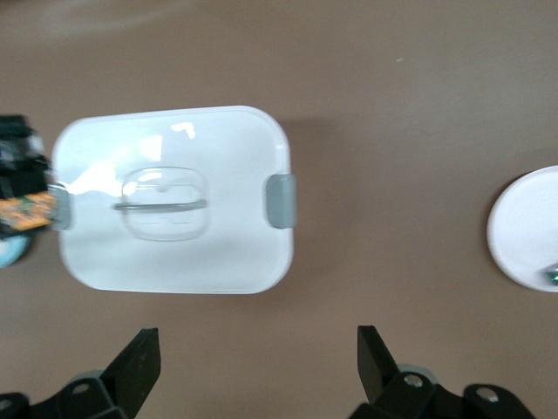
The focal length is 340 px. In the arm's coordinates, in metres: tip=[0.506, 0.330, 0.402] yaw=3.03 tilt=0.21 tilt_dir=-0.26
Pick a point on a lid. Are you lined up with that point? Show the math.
Lid: at (219, 253)
Spot straight below the gripper: (322, 225)
Offset right in the image ≈ -0.124 m
Offset up in the image ≈ -0.019 m
Image right, in the arm's axes = (cos(yaw), sin(yaw)) = (cos(3.03), sin(3.03)) = (-0.994, 0.111)
Image up, in the arm's axes = (-sin(yaw), cos(yaw)) = (-0.111, -0.994)
Move = offset right × image right + offset up × image up = -0.124 × (-0.994, 0.111) + (-0.019) × (-0.111, -0.994) = (0.125, 0.005) m
Goal = tip + move = (0.506, 0.330) + (0.125, 0.005) = (0.631, 0.335) m
Length of the move = √(0.125² + 0.005²) = 0.125 m
Lined up (within 0.02 m)? 0.125 ≥ 0.02, so no
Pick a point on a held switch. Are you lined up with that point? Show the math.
Held switch: at (25, 212)
Spot straight below the gripper: (322, 225)
Offset right in the image ≈ -0.289 m
Offset up in the image ≈ 0.046 m
Image right, in the arm's axes = (cos(yaw), sin(yaw)) = (cos(3.03), sin(3.03)) = (-0.994, 0.111)
Image up, in the arm's axes = (-sin(yaw), cos(yaw)) = (-0.111, -0.994)
Move = offset right × image right + offset up × image up = -0.289 × (-0.994, 0.111) + 0.046 × (-0.111, -0.994) = (0.282, -0.078) m
Goal = tip + move = (0.506, 0.330) + (0.282, -0.078) = (0.788, 0.252) m
Length of the move = √(0.282² + (-0.078)²) = 0.293 m
Lined up (within 0.02 m)? 0.293 ≥ 0.02, so no
